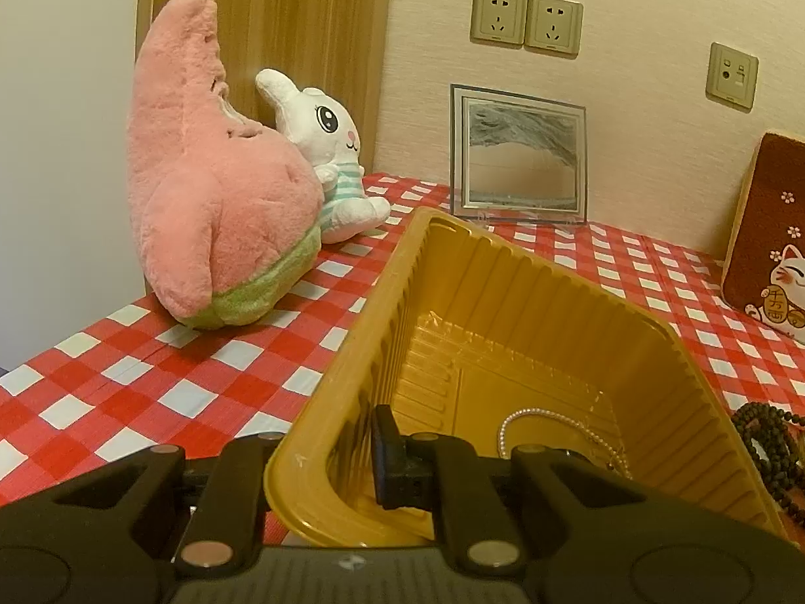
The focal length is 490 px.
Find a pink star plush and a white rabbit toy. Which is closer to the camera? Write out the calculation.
Pink star plush: at (214, 194), depth ≈ 28.1 cm
White rabbit toy: at (332, 161), depth ≈ 46.3 cm
Depths: 28.1 < 46.3
Closer to the camera: pink star plush
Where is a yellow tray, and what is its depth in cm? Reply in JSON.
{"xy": [686, 378], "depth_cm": 24.9}
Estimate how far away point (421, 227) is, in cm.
29.7
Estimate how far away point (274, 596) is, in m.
0.049
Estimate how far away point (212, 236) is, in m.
0.285
